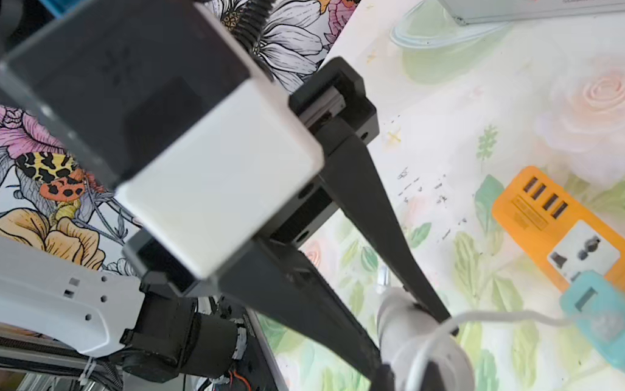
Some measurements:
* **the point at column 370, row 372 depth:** 6 inches.
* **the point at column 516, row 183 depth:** 11 inches.
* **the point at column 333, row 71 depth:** 7 inches.
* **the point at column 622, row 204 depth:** 10 inches.
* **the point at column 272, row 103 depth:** 3 inches.
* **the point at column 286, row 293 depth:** 6 inches.
